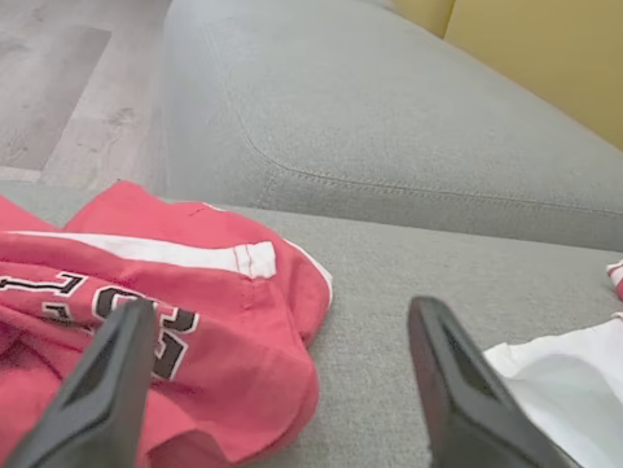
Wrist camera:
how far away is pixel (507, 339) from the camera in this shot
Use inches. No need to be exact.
12
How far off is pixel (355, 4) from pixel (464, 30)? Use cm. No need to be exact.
29
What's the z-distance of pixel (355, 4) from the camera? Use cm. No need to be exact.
140
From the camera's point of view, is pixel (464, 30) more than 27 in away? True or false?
True
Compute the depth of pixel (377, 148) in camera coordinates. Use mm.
625
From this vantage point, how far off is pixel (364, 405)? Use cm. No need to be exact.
24
